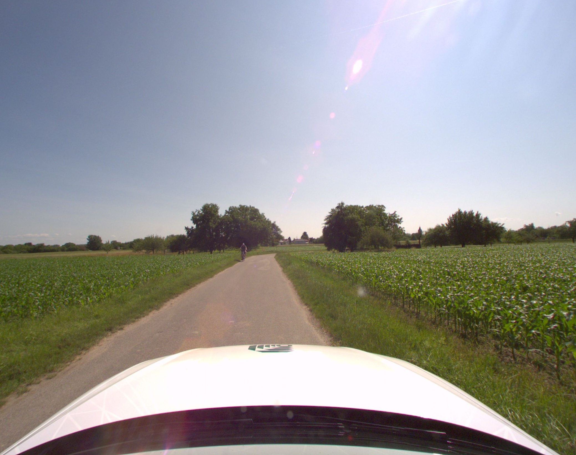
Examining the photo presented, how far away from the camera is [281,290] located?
357 inches

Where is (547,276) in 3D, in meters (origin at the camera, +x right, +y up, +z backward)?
(11.65, -2.21, -13.10)

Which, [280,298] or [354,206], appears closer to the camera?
[280,298]

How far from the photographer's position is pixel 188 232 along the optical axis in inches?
2719

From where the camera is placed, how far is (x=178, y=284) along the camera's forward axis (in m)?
9.13

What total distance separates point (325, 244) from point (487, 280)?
145 ft

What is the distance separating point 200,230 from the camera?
66516 millimetres

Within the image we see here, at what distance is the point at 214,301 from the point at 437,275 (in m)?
11.2

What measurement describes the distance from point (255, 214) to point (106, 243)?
134 ft

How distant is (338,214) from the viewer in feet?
181

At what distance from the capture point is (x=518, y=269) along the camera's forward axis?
14256mm

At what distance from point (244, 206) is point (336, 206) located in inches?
1083

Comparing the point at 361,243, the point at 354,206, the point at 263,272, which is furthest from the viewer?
the point at 354,206

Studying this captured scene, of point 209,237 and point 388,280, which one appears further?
point 209,237

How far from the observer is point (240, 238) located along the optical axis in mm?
66385

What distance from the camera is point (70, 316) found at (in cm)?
546

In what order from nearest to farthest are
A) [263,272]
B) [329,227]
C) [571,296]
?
[571,296]
[263,272]
[329,227]

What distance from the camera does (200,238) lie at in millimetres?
65422

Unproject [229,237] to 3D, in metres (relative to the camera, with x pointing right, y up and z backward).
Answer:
(-15.32, -2.58, -68.19)

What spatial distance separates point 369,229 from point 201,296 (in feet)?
148

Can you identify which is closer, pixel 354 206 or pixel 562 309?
pixel 562 309

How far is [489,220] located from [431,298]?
78732 millimetres

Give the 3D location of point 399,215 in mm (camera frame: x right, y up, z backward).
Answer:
(28528, 3008, -72996)
